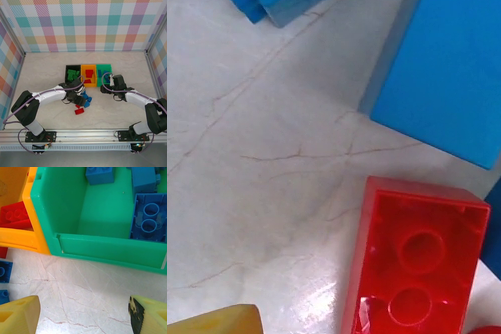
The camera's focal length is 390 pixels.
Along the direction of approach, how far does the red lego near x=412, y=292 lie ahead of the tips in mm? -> 17
